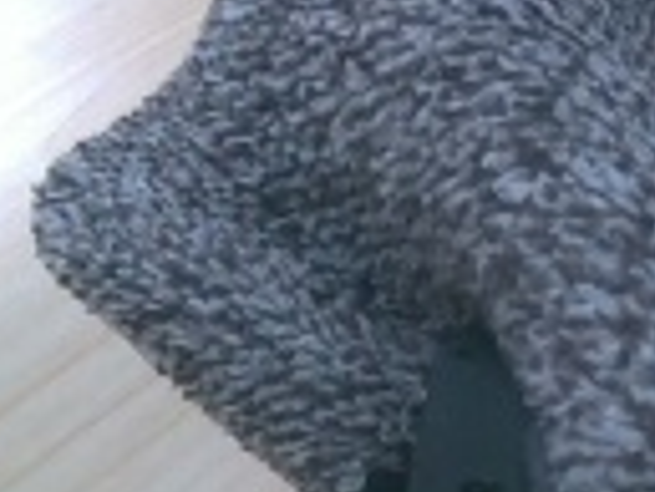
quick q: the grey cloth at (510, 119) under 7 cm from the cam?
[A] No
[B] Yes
[A] No
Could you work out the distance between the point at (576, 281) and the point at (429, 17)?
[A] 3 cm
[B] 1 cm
[A] 3 cm
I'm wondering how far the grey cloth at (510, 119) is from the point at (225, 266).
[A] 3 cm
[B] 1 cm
[A] 3 cm
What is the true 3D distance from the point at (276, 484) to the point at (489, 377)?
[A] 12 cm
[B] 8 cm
[A] 12 cm
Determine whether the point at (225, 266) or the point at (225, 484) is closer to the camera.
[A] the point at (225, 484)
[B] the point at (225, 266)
[B] the point at (225, 266)
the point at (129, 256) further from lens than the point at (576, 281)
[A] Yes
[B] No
[A] Yes
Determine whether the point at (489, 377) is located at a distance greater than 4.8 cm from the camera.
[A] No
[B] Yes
[B] Yes
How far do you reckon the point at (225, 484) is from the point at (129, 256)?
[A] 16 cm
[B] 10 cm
[B] 10 cm
